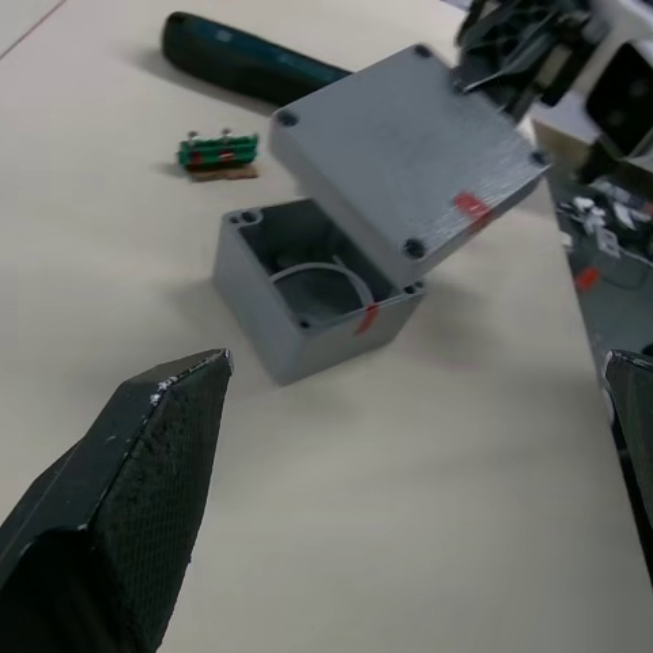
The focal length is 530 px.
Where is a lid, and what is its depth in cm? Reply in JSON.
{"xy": [412, 162], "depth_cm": 18.2}
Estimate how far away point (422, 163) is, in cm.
18.3
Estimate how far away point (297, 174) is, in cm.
18.0
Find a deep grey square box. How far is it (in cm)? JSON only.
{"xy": [271, 305], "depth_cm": 22.1}
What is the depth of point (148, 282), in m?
0.249
